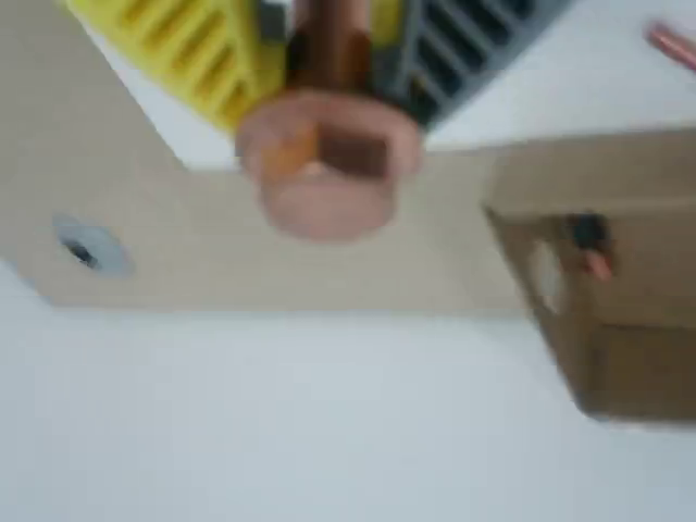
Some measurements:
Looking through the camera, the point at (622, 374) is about 37.7 cm away.
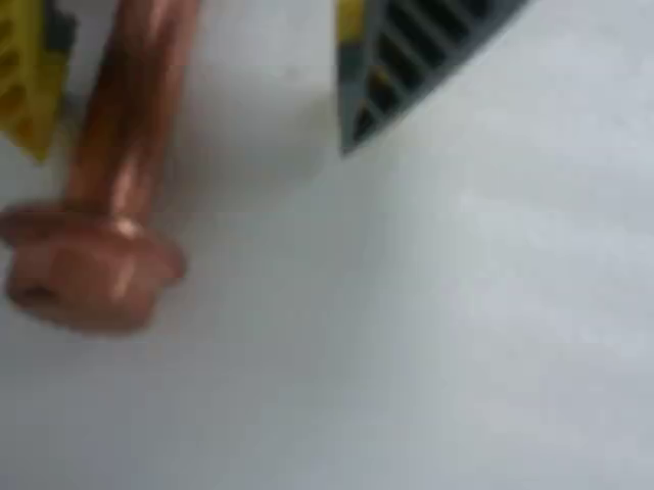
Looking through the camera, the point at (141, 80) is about 10.3 cm away.
